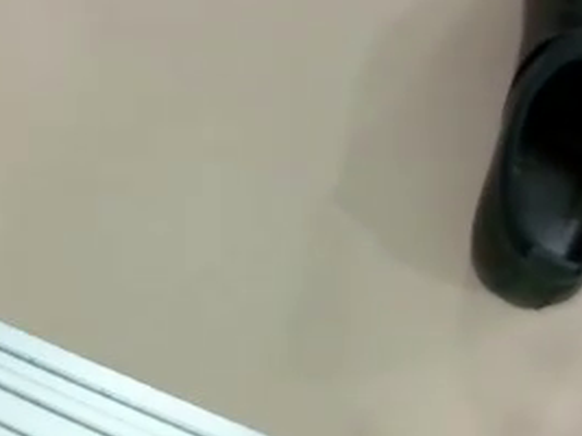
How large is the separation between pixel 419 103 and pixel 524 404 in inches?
7.33

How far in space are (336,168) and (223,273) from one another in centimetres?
9.1

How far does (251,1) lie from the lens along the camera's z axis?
482 mm

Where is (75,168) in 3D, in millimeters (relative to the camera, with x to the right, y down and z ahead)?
(-134, -32, 483)

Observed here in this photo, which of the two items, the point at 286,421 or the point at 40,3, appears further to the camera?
the point at 40,3

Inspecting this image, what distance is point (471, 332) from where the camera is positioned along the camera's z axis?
455mm

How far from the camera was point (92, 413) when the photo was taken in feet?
1.978

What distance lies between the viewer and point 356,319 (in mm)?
461

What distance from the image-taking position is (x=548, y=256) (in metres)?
0.358

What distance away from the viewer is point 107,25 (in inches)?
19.24

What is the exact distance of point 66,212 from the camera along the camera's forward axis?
18.97 inches

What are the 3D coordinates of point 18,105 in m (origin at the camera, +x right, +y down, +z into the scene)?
(-0.174, -0.075, 0.490)

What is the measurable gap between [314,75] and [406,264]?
0.408 ft

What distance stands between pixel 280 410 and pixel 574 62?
256mm

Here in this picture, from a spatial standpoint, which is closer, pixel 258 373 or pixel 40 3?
pixel 258 373

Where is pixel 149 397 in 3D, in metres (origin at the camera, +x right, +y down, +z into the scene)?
(-0.109, 0.140, 0.601)

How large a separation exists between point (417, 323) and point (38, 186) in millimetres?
249

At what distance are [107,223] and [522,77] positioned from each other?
25.8 cm

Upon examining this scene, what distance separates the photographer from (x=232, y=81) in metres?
0.479

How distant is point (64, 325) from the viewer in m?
0.476
